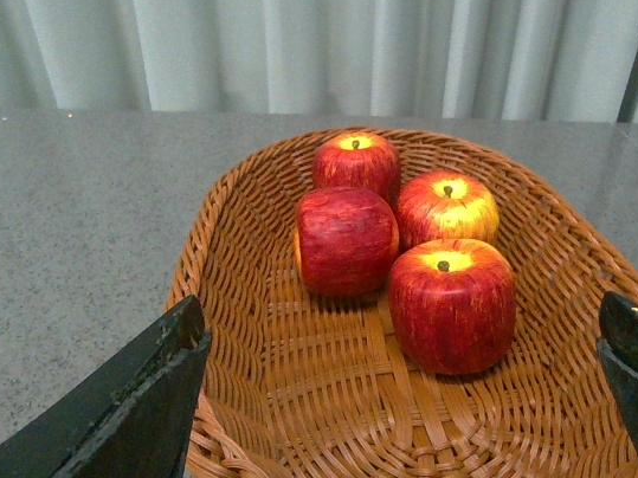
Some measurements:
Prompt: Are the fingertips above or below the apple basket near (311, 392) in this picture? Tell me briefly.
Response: The fingertips appear above the apple basket near (311, 392) in the picture.

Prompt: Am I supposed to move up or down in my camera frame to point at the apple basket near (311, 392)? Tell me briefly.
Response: Down from the camera's view.

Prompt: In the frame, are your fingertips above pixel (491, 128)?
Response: No.

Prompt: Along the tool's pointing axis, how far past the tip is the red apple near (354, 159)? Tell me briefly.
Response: 0.232 metres forward.

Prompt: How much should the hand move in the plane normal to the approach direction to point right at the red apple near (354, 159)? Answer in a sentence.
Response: Shift 0.005 metres left and 0.075 metres down.

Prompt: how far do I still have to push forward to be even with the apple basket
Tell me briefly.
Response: 0.085 metres in the pointing direction.

